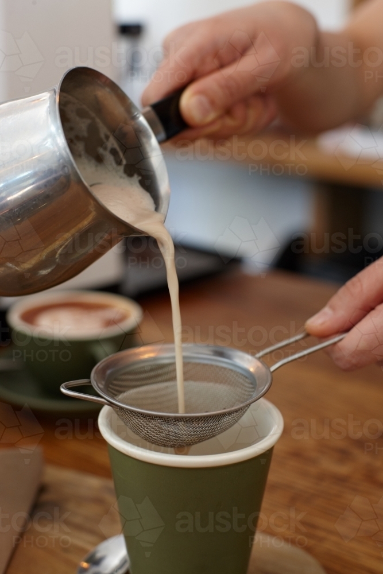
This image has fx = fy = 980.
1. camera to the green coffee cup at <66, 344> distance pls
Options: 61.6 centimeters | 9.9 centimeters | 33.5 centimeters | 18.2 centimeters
61.6 centimeters
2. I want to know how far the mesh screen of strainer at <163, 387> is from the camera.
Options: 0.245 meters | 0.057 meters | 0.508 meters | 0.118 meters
0.508 meters
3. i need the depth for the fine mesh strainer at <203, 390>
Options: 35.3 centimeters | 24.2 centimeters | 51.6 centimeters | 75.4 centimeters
51.6 centimeters
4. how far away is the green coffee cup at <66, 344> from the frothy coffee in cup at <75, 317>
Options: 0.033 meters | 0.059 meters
0.059 meters
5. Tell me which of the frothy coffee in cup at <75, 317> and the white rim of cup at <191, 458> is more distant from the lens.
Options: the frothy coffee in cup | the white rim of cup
the frothy coffee in cup
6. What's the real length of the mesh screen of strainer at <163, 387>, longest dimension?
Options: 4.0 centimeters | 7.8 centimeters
7.8 centimeters
